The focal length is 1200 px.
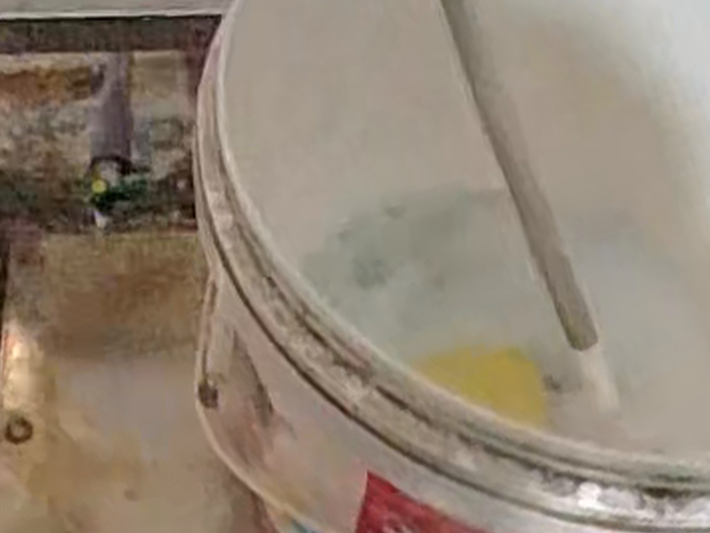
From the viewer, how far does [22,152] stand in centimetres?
125.7

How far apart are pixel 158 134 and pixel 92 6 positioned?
66.8 centimetres

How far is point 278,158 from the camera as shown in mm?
684

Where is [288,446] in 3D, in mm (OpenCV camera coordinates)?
(-29, 76, 521)

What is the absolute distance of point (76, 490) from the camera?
69.0 cm

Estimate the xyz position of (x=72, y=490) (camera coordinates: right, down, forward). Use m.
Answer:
(-0.162, 0.127, 0.690)

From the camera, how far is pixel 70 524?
0.68 meters

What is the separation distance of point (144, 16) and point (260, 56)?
0.209 feet

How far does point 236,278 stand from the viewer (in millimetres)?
420

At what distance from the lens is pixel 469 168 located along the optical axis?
68.1 centimetres

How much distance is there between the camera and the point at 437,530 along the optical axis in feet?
1.55

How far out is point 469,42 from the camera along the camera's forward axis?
617 mm

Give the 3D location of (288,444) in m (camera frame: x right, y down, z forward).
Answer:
(-0.029, 0.075, 0.520)

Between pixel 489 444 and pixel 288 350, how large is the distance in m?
0.07

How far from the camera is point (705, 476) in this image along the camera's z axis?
381 millimetres
